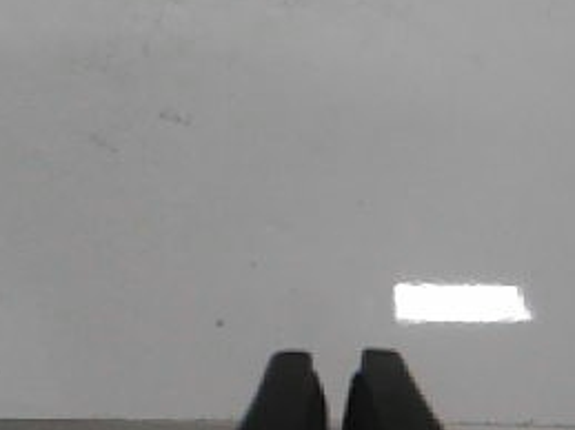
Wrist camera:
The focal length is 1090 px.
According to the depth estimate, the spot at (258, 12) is 17.8 cm from the camera.
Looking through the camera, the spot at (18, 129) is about 18.0 cm away.
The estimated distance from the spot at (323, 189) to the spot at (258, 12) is 3.1 cm.
